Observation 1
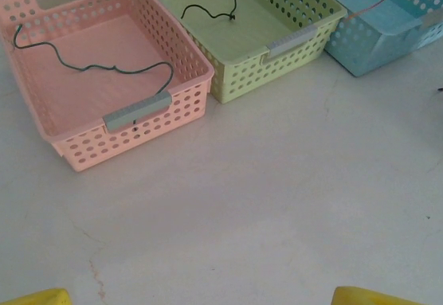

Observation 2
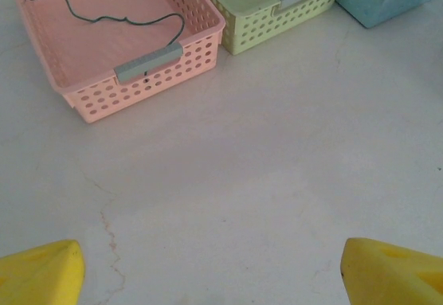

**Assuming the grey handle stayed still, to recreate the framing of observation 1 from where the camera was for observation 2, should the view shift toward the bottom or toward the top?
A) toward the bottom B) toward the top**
B

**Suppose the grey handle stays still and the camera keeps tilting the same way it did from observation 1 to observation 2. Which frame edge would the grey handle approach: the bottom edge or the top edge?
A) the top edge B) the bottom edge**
A

